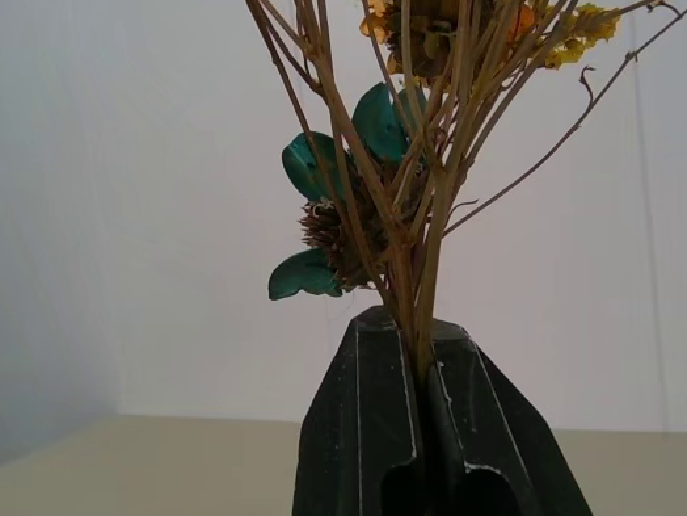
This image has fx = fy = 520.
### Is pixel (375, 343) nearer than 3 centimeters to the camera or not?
No.

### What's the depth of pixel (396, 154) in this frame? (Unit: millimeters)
About 95 millimeters.

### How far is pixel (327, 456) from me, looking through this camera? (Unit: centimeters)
About 6.0 centimeters.

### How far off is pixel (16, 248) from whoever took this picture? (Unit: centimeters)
About 90.5 centimeters.

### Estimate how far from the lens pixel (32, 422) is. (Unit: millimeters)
About 917 millimeters.

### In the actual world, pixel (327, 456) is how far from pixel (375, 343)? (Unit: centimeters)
About 1.9 centimeters.

